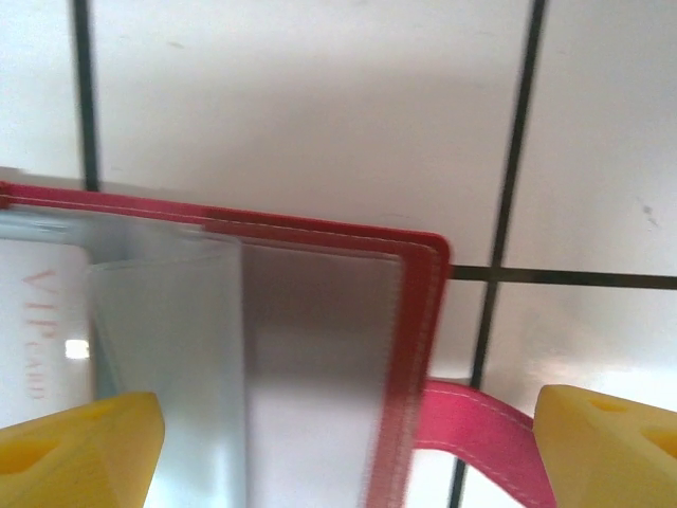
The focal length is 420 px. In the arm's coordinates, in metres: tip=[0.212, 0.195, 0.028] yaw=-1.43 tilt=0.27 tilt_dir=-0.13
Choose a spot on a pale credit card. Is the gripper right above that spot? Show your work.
Pale credit card: at (46, 365)
Going straight down, the gripper lands at: (342, 378)
Offset right in the picture ≈ -0.066 m
Offset up in the picture ≈ 0.012 m
Picture right, in the arm's axes = (cos(yaw), sin(yaw)) = (cos(-1.43), sin(-1.43)) = (0.140, -0.990)
Picture up, in the arm's axes = (-sin(yaw), cos(yaw)) = (0.990, 0.140)
Move = offset right × picture right + offset up × picture up = -0.066 × (0.140, -0.990) + 0.012 × (0.990, 0.140) = (0.003, 0.067) m
New position = tip + move = (0.212, 0.195) + (0.003, 0.067) = (0.215, 0.262) m
Length of the move = √(0.003² + 0.067²) = 0.067 m
Lined up (within 0.02 m)? 0.067 ≥ 0.02, so no
